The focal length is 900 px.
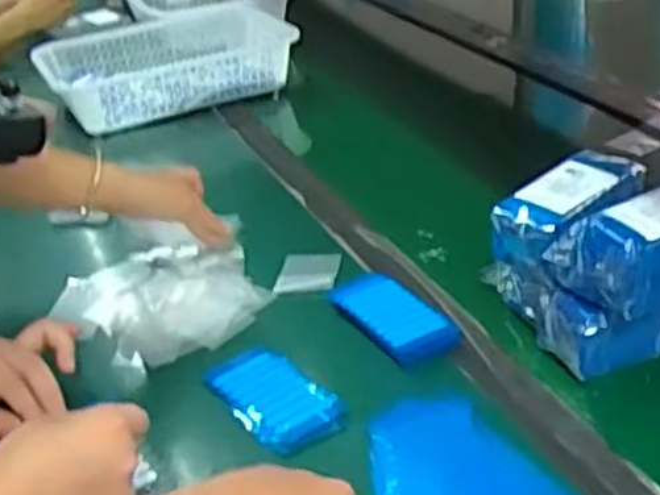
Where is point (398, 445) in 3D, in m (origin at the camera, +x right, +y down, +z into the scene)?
(0.047, 0.137, 0.622)

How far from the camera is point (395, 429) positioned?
0.632 meters

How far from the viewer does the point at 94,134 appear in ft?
4.159

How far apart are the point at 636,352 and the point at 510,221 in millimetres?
142

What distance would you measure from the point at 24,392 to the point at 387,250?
362mm

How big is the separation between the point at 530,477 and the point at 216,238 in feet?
1.411

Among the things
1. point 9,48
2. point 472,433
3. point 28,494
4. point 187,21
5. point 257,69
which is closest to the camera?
point 28,494

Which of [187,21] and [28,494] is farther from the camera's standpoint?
[187,21]

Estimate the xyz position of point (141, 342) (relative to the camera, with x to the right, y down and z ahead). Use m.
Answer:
(-0.166, 0.084, 0.804)

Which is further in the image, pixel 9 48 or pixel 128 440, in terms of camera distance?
pixel 9 48

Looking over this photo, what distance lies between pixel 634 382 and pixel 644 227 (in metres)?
0.146

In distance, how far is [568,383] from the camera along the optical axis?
72.5 cm

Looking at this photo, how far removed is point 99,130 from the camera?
1.274m

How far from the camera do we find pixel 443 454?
61.5 centimetres

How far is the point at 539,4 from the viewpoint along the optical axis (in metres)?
2.249

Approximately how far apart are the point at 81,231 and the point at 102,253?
0.037 m

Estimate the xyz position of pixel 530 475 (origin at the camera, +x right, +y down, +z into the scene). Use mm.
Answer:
(133, 152, 594)

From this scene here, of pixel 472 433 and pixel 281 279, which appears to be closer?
pixel 472 433

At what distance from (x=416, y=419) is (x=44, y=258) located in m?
0.520

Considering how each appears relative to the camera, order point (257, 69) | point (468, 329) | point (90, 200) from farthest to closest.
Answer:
point (257, 69) → point (90, 200) → point (468, 329)

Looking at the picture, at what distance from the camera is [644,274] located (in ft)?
2.097

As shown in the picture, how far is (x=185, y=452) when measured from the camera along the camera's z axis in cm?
80.5

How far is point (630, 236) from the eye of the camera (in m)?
0.632
